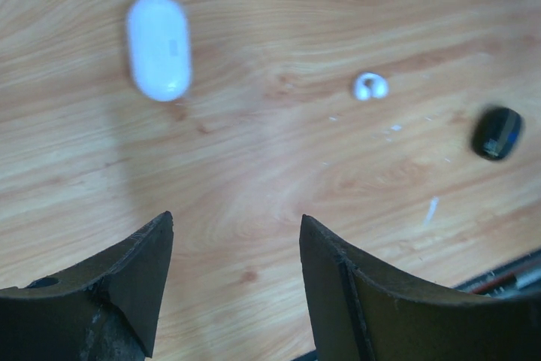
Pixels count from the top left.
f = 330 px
Input: Tell me if the white earbud near <371, 84> would slide into a 1.8 cm opening without touching the sides.
Output: no
Input: Where along the depth axis is the white earbud near <371, 84>, counting from the camera? I need it in cm. Round it.
Output: around 28 cm
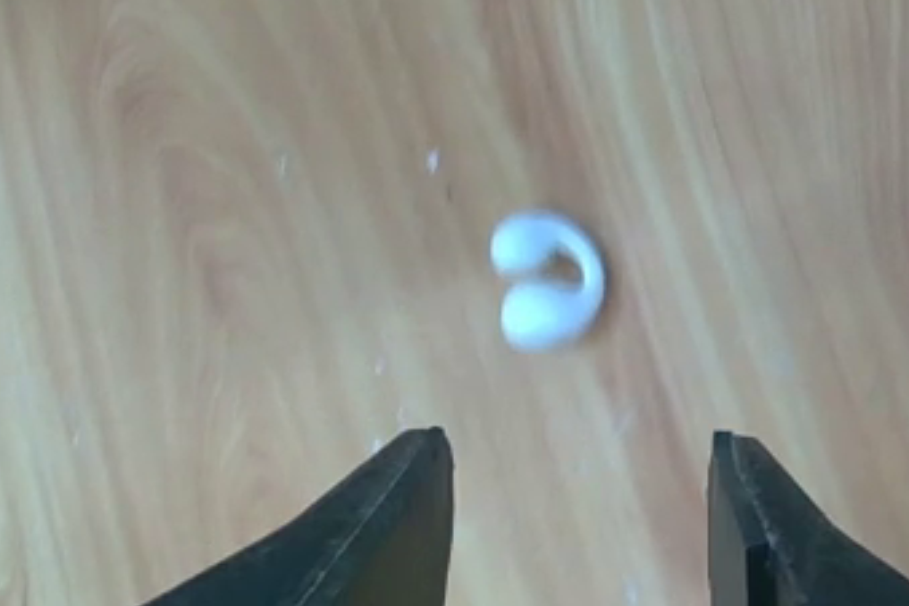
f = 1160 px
Input: Where along the depth axis is the white earbud near <548, 307>, counting from the camera? I need it in cm. Round it.
Output: around 24 cm
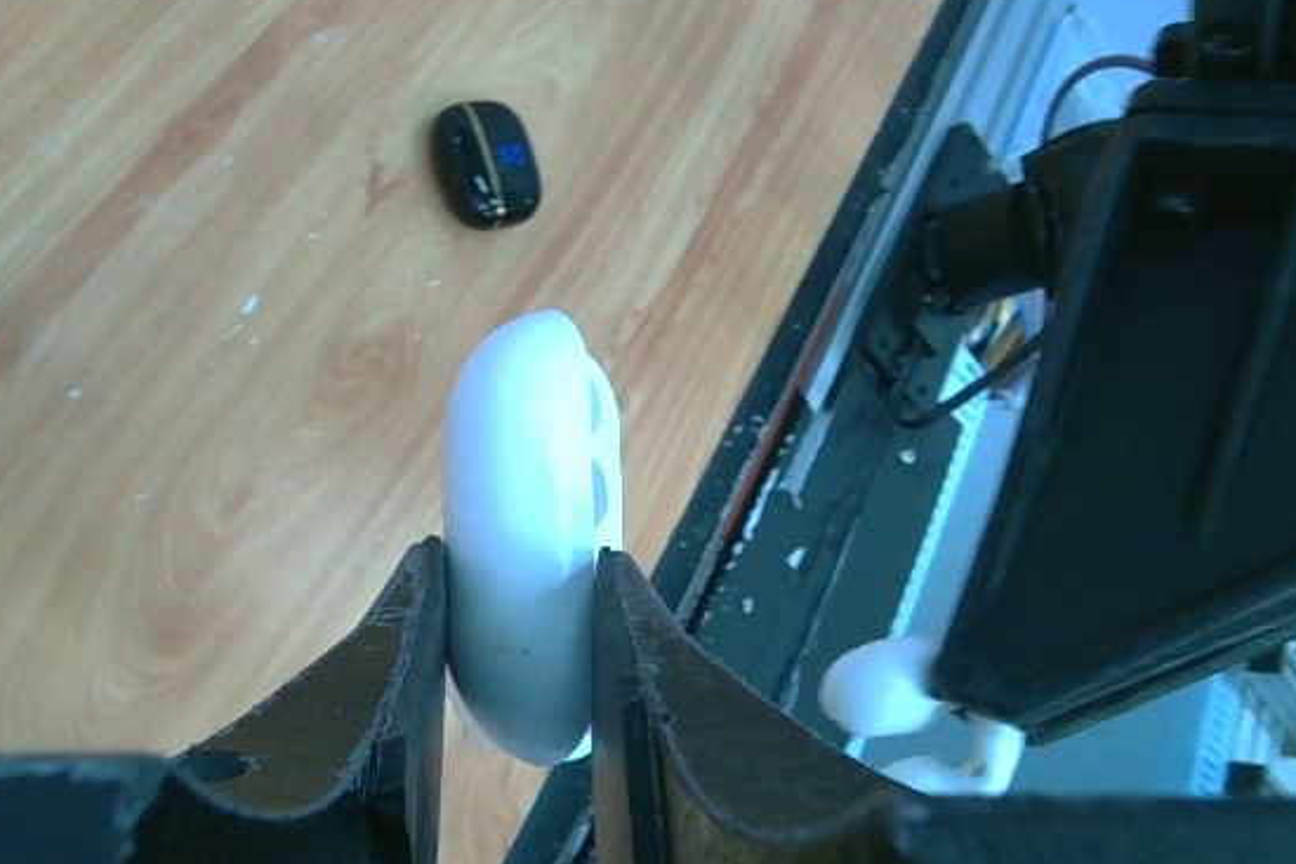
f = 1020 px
Input: Where along the depth axis is the white pebble-shaped charging case near <533, 408>, counting from the camera? I need it in cm. Round it.
Output: around 14 cm
